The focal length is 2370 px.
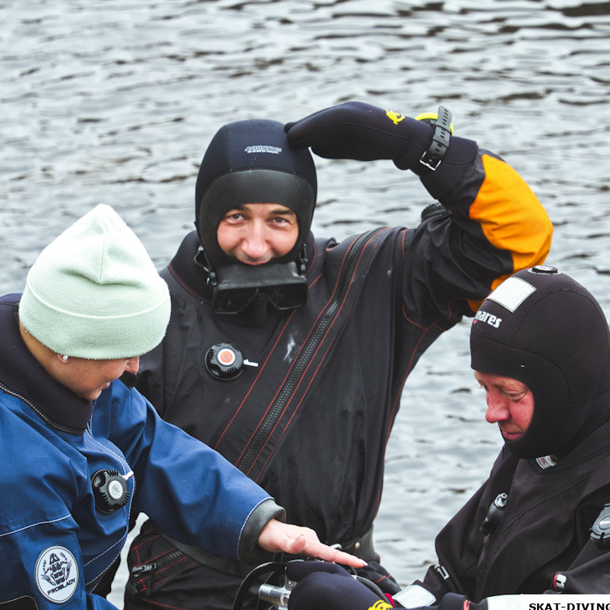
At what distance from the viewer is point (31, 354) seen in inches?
235

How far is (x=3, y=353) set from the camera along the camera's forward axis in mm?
5884

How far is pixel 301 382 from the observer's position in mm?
8360

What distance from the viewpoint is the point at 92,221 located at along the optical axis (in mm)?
6000

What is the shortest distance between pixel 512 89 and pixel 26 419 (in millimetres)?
16450

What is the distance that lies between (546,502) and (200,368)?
201 cm

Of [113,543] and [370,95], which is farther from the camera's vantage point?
[370,95]

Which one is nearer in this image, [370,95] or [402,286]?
[402,286]

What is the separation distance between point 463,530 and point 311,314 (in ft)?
4.37

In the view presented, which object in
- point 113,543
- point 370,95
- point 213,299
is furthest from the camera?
point 370,95

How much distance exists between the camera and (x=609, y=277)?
16.3 m

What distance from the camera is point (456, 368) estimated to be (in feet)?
49.1

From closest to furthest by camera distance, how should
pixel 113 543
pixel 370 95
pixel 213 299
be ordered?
pixel 113 543
pixel 213 299
pixel 370 95

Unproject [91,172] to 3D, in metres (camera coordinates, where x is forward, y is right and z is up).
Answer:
(20.33, -1.83, 1.13)

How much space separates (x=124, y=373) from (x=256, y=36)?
17846mm

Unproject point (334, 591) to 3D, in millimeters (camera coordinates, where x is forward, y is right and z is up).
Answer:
(6380, 79, -770)

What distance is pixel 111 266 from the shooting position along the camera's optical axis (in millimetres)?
5895

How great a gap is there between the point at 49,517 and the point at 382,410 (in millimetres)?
2760

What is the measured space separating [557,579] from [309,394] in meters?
2.42

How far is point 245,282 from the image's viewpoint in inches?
321

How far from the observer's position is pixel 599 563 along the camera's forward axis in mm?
5918

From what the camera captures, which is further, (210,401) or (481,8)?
(481,8)

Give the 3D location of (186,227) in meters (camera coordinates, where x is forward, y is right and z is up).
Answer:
(18.03, -0.90, 0.59)
